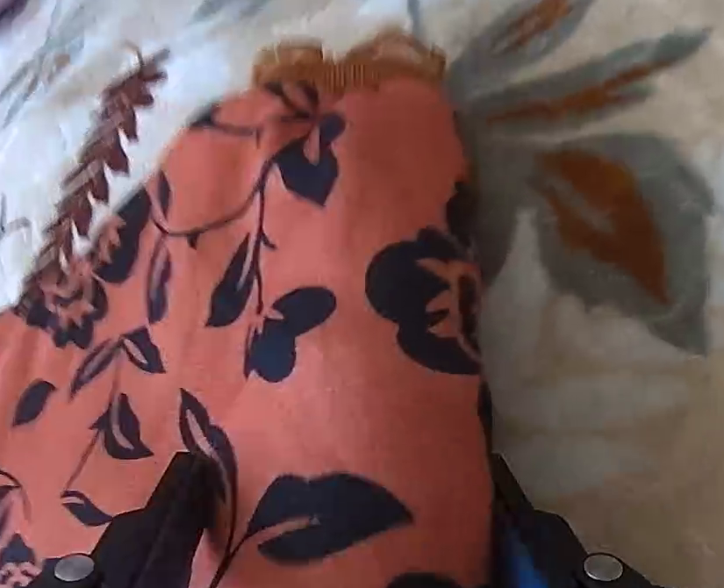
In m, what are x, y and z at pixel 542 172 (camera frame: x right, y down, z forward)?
(0.053, -0.036, 0.149)

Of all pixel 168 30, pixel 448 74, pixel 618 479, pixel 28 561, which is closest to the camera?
pixel 618 479

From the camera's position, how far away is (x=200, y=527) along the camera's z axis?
0.099 meters

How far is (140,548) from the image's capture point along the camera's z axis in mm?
77

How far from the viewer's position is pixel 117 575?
6.9 centimetres

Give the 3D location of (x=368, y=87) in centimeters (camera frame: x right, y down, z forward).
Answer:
(0.2, -5.3, 13.2)

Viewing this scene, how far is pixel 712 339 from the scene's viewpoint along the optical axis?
0.114 metres

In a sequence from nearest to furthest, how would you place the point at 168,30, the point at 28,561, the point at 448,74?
the point at 28,561
the point at 448,74
the point at 168,30

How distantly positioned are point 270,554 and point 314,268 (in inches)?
2.25

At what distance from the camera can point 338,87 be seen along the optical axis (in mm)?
131

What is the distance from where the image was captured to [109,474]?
5.03 inches

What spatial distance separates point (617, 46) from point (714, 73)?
33 millimetres

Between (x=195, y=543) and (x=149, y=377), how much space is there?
0.167 feet

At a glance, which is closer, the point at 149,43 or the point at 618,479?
the point at 618,479

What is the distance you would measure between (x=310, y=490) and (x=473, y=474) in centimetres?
3.0

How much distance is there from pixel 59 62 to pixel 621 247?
1.347ft

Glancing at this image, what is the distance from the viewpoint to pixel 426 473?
0.090 m

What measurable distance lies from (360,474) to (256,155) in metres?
0.080

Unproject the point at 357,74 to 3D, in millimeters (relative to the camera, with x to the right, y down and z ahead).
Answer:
(-1, -59, 136)

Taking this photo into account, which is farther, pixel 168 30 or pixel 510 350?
pixel 168 30

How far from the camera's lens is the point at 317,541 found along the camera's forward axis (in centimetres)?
8.8

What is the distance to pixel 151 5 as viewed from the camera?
302mm

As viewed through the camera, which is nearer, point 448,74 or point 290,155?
point 290,155
